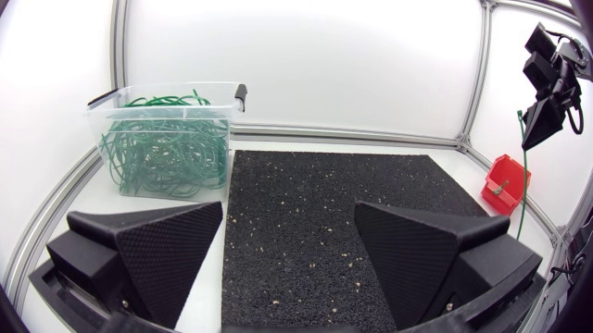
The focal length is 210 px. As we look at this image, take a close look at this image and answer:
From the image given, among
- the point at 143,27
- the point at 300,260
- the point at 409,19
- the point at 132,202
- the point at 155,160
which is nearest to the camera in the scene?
the point at 300,260

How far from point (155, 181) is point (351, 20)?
617mm

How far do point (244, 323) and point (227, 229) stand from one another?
14.1 centimetres

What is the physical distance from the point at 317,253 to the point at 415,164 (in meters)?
0.44

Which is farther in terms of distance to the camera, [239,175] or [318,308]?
[239,175]

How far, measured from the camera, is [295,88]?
57.5 centimetres

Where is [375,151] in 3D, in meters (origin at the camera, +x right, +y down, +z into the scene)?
(0.271, 0.001, 0.610)

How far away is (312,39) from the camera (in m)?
0.51

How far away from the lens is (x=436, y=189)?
1.389 ft

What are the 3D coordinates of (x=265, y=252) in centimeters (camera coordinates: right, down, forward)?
(-2.9, 13.5, 25.3)

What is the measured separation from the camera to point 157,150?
270 millimetres

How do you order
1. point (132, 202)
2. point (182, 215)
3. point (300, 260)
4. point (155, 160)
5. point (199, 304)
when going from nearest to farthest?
point (182, 215), point (199, 304), point (300, 260), point (155, 160), point (132, 202)

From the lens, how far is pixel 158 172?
11.51 inches

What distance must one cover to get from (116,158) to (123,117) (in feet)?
0.31

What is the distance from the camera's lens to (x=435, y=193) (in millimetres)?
407

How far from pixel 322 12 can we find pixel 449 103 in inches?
24.98

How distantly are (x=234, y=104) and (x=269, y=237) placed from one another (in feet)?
0.62

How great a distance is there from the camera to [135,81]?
0.48 m

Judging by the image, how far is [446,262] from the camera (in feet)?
0.13

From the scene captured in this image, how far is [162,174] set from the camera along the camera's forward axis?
295mm

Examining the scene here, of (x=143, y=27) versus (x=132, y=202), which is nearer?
(x=132, y=202)

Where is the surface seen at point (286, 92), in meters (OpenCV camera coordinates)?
(-0.003, -0.164, 0.578)
